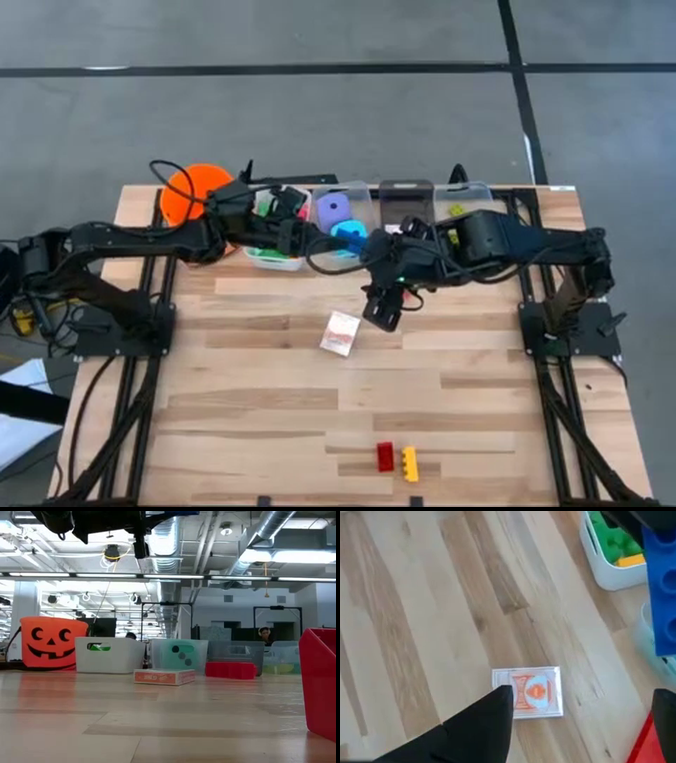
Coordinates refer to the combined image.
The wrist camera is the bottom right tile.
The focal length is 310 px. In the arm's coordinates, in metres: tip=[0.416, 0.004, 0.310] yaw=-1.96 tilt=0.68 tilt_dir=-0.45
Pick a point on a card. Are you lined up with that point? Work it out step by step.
Card: pixel (528, 692)
Spot straight below the gripper: (552, 734)
Offset right in the picture ~ -0.033 m
Offset up in the picture ~ 0.054 m
Picture right, in the arm's axes = (cos(yaw), sin(yaw)) = (cos(-1.96), sin(-1.96)) = (-0.379, -0.925)
Picture up, in the arm's axes = (-sin(yaw), cos(yaw)) = (0.925, -0.379)
Move = offset right * picture right + offset up * picture up = -0.033 * (-0.379, -0.925) + 0.054 * (0.925, -0.379) = (0.062, 0.010) m
Target = tip + move = (0.416, 0.004) + (0.062, 0.010) = (0.478, 0.014) m
Distance to move = sqrt(0.062**2 + 0.010**2) = 0.063 m
Lined up (within 0.02 m)? 0.063 >= 0.02, so no
